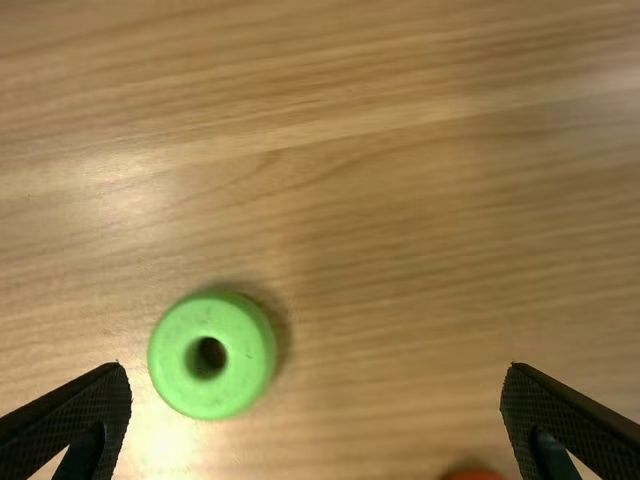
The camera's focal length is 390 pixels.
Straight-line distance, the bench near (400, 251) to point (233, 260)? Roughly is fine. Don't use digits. three inches
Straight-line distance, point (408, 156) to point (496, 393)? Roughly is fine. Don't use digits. four inches
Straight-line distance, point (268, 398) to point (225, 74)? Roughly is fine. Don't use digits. six inches
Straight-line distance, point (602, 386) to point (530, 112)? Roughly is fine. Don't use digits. five inches
